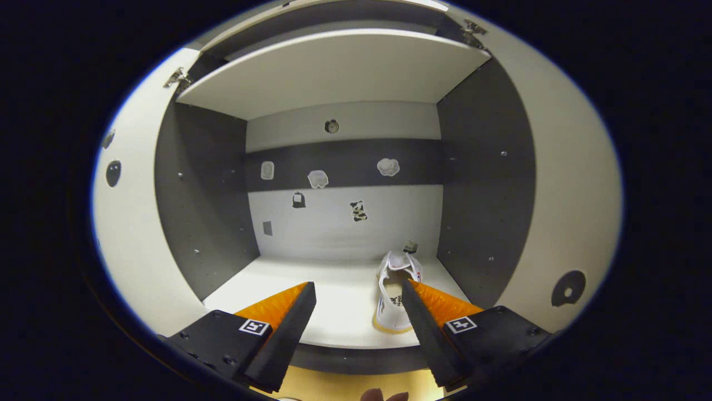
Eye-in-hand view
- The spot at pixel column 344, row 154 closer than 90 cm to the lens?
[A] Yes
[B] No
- A
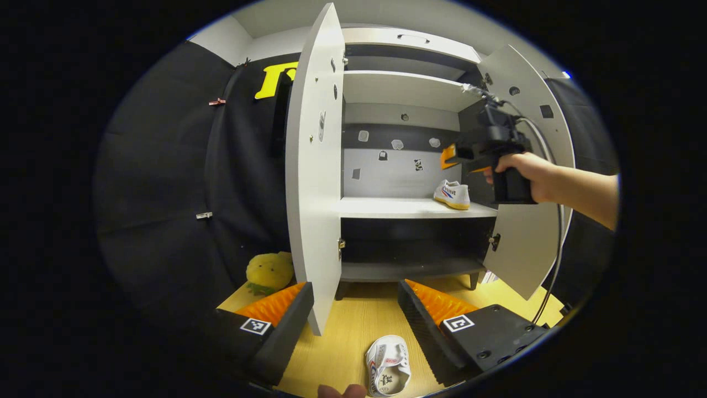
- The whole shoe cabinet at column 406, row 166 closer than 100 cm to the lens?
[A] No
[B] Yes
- B
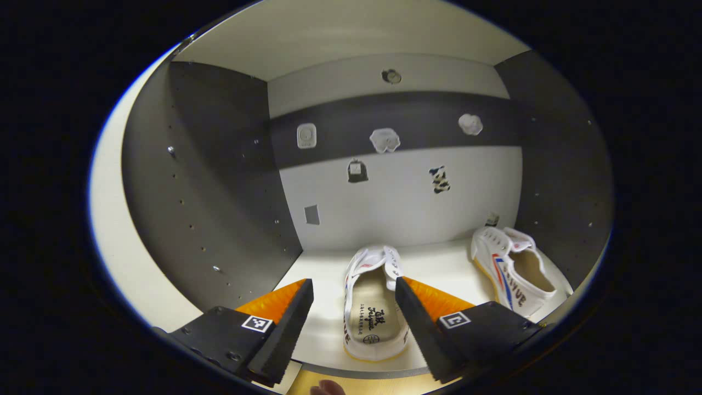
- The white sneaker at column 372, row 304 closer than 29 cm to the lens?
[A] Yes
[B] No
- A
